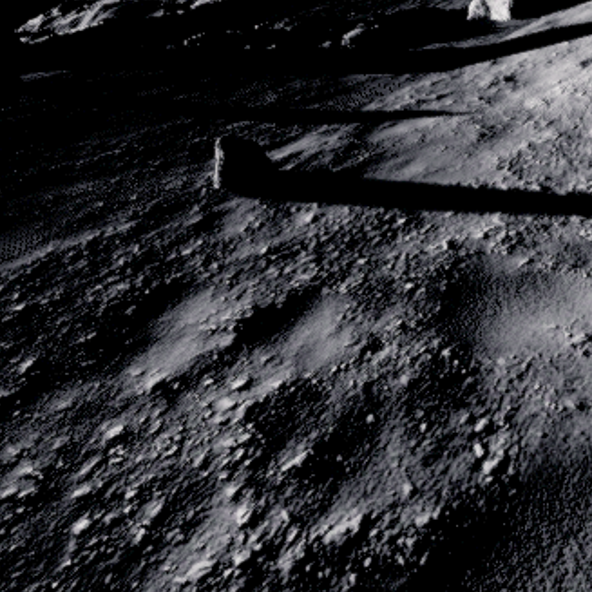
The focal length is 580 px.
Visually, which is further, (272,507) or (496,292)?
(496,292)

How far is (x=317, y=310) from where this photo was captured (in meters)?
3.73

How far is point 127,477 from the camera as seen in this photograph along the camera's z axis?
2.92 metres

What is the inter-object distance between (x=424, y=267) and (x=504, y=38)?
889cm

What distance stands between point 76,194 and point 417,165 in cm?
394

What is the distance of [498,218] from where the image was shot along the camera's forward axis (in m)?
4.18

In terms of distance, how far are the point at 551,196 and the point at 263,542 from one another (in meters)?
3.21

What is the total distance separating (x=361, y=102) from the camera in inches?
337

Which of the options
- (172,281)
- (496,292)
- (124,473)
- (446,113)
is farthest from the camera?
(446,113)

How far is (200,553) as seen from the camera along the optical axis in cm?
249

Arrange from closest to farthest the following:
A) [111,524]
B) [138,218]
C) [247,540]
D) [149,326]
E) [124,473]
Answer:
[247,540]
[111,524]
[124,473]
[149,326]
[138,218]

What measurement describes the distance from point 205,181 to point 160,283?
7.49 ft

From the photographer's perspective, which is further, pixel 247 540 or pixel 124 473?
pixel 124 473

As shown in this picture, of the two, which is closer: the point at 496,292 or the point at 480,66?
the point at 496,292

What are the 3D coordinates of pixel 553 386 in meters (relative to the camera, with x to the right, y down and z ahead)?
(1.17, 0.39, 2.71)

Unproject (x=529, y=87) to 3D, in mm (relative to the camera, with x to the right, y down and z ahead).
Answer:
(2930, -2607, 6818)

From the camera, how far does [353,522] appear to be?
7.92 feet

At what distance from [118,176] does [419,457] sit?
571cm

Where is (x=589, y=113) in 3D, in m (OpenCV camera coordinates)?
(2.90, -1.81, 5.41)

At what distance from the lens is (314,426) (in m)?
2.90

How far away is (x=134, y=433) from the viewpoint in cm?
317

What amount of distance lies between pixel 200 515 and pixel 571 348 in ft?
6.12

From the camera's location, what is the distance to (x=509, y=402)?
2.70 metres
